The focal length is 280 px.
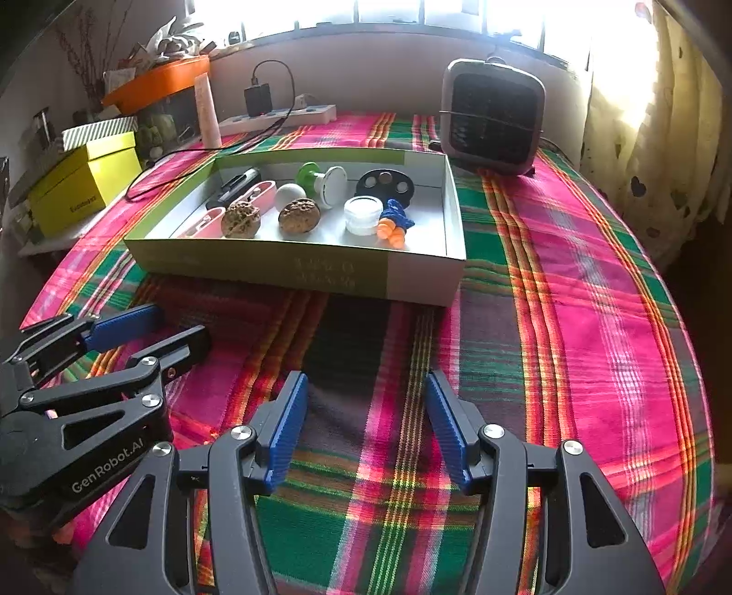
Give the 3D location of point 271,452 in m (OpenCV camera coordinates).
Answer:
(-0.026, 0.041, 0.069)

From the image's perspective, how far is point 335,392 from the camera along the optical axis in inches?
4.87

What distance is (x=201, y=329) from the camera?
129 mm

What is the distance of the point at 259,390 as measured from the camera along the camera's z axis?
0.124 meters

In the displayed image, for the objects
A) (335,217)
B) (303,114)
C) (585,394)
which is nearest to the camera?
(585,394)

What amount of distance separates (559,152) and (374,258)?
564 mm

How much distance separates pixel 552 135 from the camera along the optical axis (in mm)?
450

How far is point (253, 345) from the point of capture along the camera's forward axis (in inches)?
5.51

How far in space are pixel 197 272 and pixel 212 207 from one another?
7.8cm

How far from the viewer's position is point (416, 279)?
13.9 cm

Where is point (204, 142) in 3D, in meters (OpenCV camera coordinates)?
(-0.272, -0.283, 0.365)

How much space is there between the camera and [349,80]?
468 millimetres

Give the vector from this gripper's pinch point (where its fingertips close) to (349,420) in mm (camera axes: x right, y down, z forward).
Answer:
(-7, 13, -14)

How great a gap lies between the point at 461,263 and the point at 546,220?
16.8 centimetres

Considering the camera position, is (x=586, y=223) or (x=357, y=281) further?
(x=586, y=223)

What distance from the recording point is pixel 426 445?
0.107m

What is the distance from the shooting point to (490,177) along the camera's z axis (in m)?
0.265

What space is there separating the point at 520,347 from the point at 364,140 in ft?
1.061

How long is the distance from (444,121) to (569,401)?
0.976 feet

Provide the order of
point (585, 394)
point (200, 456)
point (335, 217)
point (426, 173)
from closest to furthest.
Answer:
1. point (200, 456)
2. point (585, 394)
3. point (335, 217)
4. point (426, 173)

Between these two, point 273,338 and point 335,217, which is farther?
point 335,217

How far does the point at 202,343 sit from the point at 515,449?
145mm

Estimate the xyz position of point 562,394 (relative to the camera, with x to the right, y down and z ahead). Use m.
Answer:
(0.104, 0.046, 0.115)

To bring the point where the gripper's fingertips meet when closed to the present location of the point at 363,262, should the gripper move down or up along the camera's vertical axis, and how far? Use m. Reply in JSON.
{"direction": "up", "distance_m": 0.058}

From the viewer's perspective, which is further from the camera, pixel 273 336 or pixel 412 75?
pixel 412 75

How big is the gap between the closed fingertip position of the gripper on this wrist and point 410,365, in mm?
23

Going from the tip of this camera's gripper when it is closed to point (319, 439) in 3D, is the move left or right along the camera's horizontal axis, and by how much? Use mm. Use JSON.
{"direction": "left", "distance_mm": 20}
